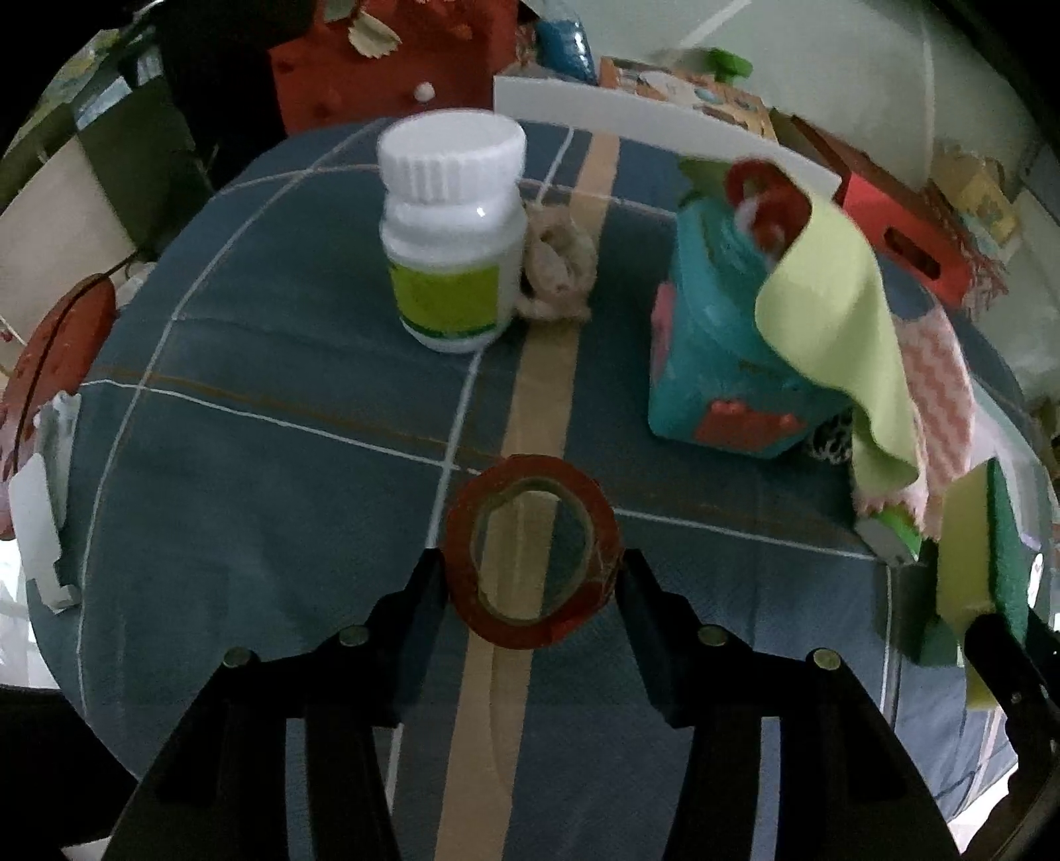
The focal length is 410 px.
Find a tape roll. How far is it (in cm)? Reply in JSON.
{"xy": [521, 473], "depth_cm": 12.1}
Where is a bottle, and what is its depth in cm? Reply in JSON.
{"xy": [454, 219], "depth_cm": 11.7}
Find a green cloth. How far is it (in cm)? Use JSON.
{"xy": [822, 312], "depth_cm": 8.6}
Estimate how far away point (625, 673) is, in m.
0.131
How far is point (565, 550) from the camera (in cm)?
14.9
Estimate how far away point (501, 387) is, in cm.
17.4
